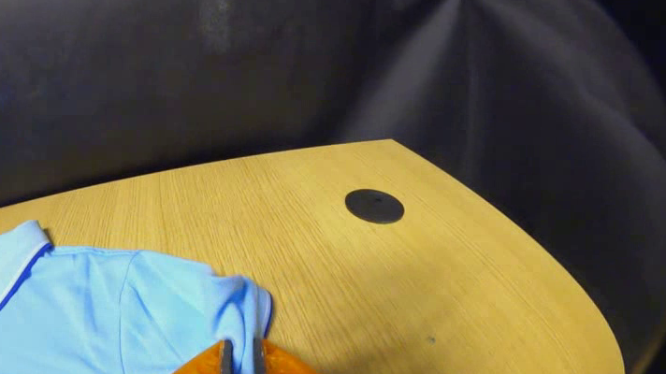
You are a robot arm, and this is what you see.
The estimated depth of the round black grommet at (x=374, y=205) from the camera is 269 millimetres.
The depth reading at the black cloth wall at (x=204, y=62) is 261 millimetres.
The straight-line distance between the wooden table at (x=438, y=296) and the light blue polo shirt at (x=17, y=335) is 284 millimetres.
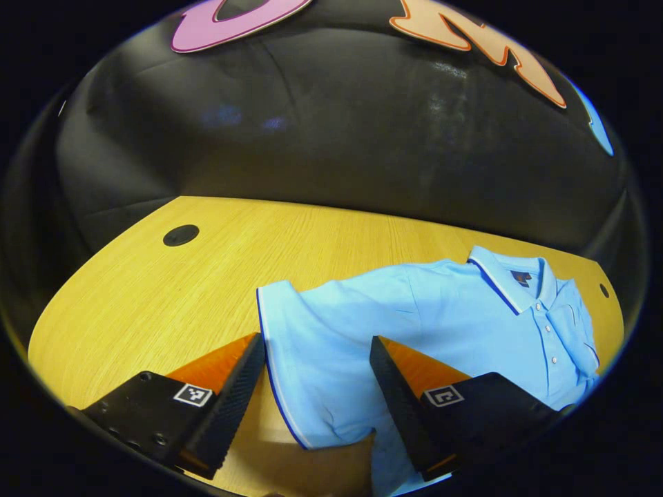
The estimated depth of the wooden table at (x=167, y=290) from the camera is 152 millimetres.
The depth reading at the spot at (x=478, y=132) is 196 millimetres.
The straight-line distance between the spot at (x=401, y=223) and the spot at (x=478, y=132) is 183 millimetres.
